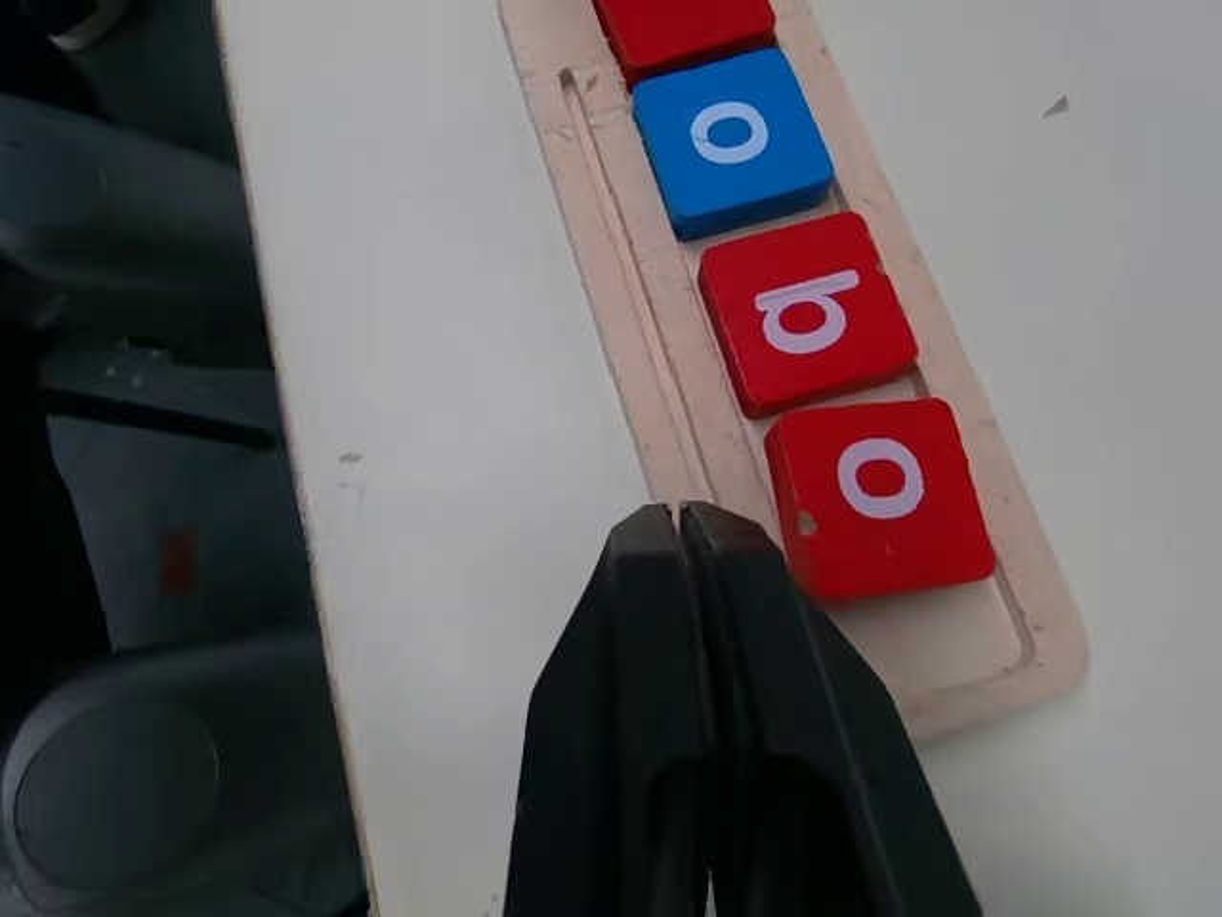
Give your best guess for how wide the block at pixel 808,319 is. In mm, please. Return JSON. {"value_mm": 33}
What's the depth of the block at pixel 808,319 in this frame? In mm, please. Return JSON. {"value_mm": 133}
